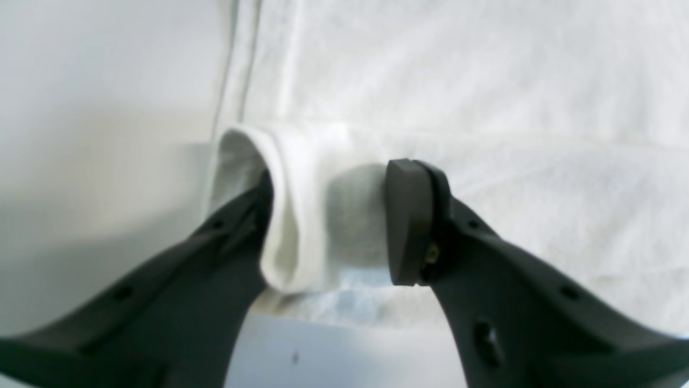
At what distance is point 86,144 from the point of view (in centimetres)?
12.2

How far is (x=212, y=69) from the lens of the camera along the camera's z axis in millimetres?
128

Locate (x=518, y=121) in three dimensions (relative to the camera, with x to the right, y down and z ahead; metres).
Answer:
(0.082, -0.037, 0.143)

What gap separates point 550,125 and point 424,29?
7.8 centimetres

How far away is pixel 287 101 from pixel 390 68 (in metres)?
0.050

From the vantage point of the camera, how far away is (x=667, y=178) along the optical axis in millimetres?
141

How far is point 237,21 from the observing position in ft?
0.420

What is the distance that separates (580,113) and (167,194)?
0.648 feet

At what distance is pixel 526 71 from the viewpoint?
0.145 meters

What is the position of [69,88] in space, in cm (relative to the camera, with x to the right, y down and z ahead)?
(-12.1, -4.7, 12.4)

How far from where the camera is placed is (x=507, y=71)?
14.3cm

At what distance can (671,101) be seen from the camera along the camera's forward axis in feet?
0.481

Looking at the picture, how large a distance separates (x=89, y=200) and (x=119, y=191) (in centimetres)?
1.3

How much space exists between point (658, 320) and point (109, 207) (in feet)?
0.834

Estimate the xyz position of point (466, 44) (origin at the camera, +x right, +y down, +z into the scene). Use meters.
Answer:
(0.056, -0.074, 0.141)

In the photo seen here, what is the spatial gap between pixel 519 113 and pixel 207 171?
14.7cm

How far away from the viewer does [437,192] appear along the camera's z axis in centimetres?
8.7

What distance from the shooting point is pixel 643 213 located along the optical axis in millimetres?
139
